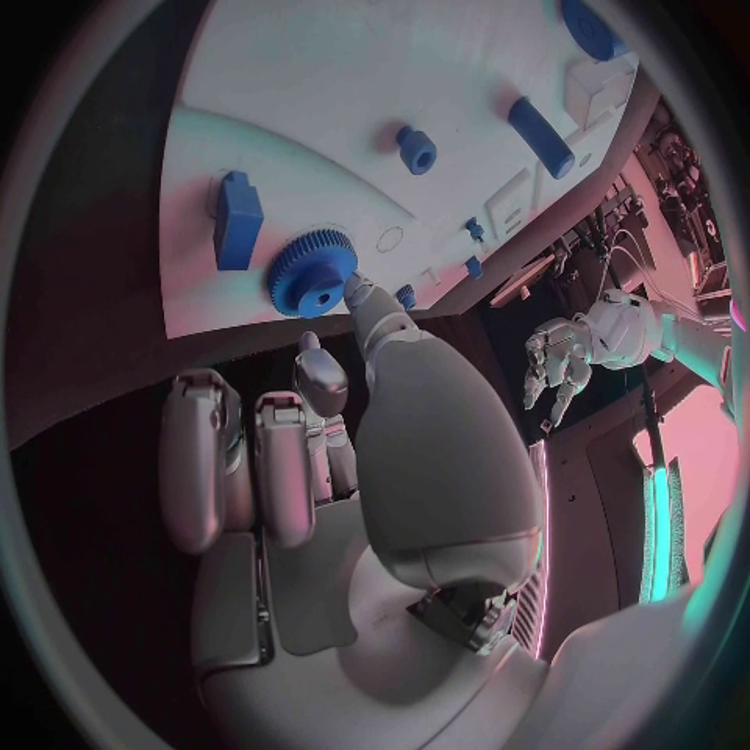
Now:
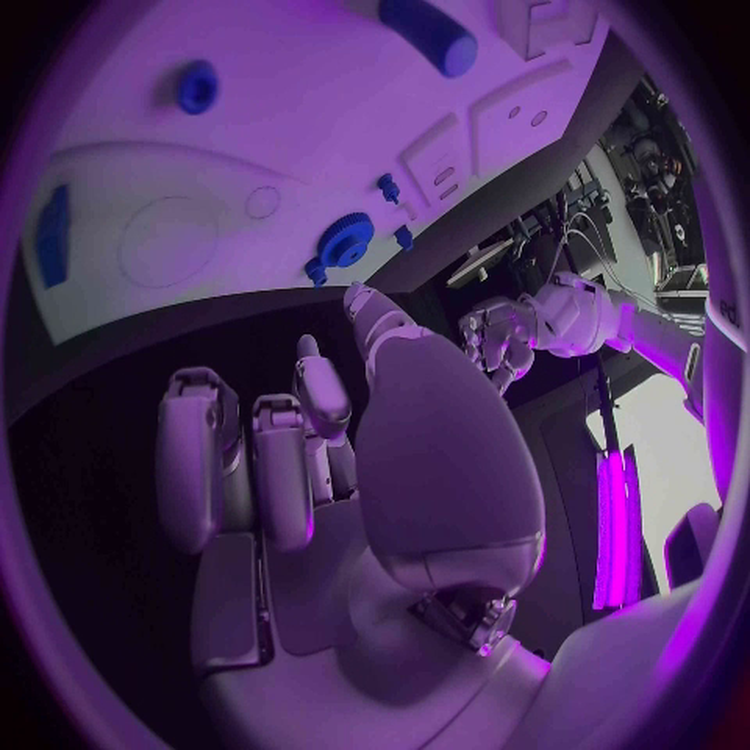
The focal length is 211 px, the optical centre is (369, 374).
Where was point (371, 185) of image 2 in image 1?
[461, 226]
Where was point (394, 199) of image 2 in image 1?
[479, 238]
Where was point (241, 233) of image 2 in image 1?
[367, 262]
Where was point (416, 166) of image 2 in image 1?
[495, 211]
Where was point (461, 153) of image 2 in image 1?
[527, 197]
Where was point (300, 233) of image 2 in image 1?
[405, 265]
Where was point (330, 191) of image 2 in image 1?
[435, 232]
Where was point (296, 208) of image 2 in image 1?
[409, 245]
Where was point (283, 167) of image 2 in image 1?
[418, 214]
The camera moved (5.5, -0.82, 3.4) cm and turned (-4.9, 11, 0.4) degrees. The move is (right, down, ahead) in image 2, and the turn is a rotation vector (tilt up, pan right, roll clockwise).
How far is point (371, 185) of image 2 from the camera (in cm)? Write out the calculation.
In image 1: (461, 226)
Lens distortion: too large to triangulate
Depth by eye ≈ 14.9 cm
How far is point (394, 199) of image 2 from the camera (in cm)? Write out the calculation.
In image 1: (479, 238)
Lens distortion: too large to triangulate
Depth by eye ≈ 15.3 cm
